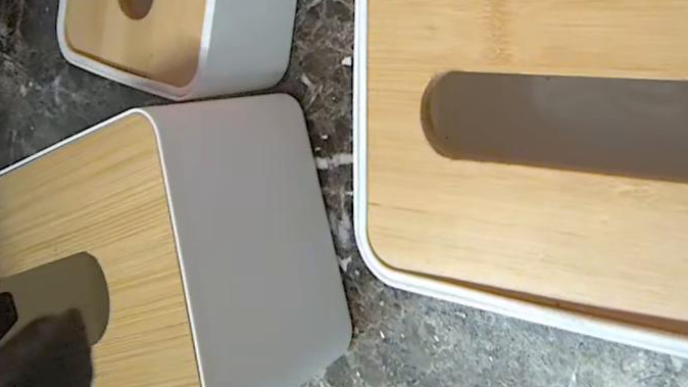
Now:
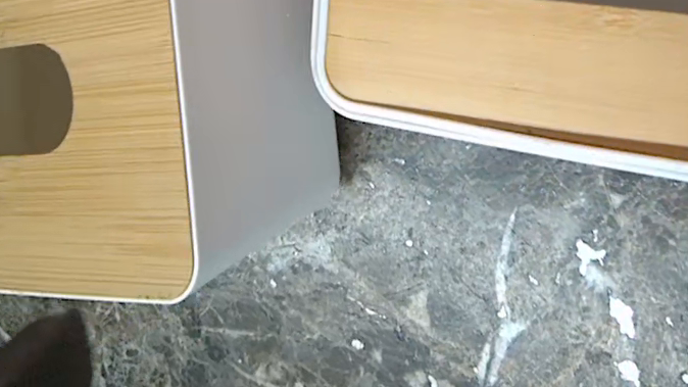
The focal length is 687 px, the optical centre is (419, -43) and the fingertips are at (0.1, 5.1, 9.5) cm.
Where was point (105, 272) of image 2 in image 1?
out of view
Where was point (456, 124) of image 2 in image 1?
[492, 296]
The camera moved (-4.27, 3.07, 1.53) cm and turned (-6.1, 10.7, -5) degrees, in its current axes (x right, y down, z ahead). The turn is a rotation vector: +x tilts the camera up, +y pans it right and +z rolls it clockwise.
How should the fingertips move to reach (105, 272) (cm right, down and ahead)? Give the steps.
Same point in image 1: out of view, so can't triangulate
Estimated depth ≈ 23.0 cm
Right of the camera ≈ -10.5 cm
Down from the camera ≈ 9.8 cm
From the fingertips = (right, down, depth) − fingertips = (-10.5, 9.8, 23.0) − (0.1, 5.1, 9.5) = (-10.6, 4.7, 13.5) cm
Between the fingers? no
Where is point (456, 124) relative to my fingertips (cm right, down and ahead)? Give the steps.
Same point in image 1: (492, 296)
Lens distortion: small
With the camera's turn undone = (492, 296) rotated by (6.1, -10.7, 5) degrees = (337, 209)
Disparity in x = 337 − 456 = -119 px
Pixels from centre = 337 − 419 = -82 px
Depth = (focal length × move right − pixels from centre × move ahead) ÷ disparity = (687 × (-4.27) − (-82) × 1.53) ÷ (-119) = (-2933.49 − (-125.46)) ÷ (-119) = -2808.03 ÷ (-119) = 23.6 cm
Right of the camera ≈ 1.3 cm
Down from the camera ≈ 5.3 cm
From the fingertips = (right, down, depth) − fingertips = (1.3, 5.3, 23.6) − (0.1, 5.1, 9.5) = (1.2, 0.2, 14.1) cm
Between the fingers? no
